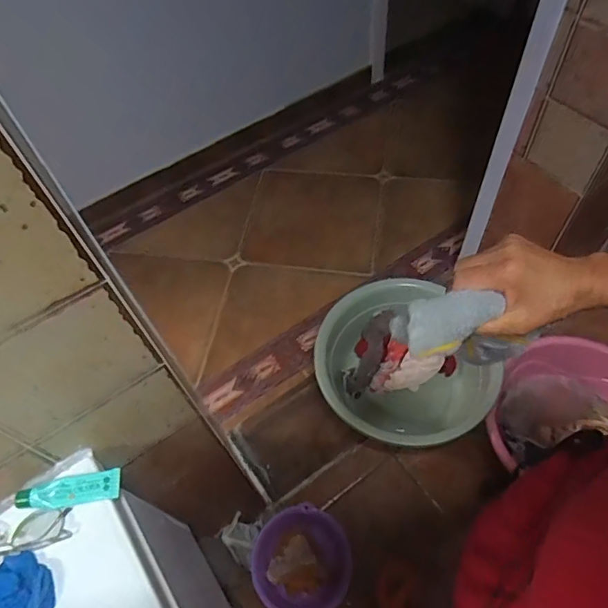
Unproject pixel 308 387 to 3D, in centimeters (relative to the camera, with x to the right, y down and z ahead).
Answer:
(1.3, 24.4, 141.5)

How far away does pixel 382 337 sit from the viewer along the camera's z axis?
1.40 m

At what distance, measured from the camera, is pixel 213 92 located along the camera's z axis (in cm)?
190.1

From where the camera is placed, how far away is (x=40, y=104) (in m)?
1.67

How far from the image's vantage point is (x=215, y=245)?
1.69 m

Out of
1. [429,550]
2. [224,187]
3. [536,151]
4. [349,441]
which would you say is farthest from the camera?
[224,187]

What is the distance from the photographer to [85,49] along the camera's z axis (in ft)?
5.21

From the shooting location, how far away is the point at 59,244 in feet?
1.23

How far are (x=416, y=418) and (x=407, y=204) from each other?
767 millimetres

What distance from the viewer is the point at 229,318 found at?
1578 millimetres

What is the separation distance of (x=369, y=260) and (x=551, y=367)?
70.6cm

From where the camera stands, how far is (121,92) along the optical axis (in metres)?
1.71

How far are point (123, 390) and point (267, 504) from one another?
0.83 meters

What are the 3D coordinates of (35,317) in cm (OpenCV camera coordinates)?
(-22.7, 1.1, 41.3)

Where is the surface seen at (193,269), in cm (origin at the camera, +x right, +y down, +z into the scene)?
(-37.9, -11.9, 166.5)

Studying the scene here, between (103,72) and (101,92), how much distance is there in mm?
72

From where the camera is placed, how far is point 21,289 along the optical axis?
1.268 feet

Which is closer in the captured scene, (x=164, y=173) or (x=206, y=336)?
(x=206, y=336)

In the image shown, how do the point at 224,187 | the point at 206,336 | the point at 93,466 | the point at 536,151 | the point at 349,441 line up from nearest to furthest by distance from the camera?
the point at 93,466 < the point at 536,151 < the point at 349,441 < the point at 206,336 < the point at 224,187

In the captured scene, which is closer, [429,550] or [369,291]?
[429,550]

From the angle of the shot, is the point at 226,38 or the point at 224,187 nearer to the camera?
the point at 226,38

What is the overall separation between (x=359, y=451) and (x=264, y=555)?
1.167 ft

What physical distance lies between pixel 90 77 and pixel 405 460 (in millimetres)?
1593
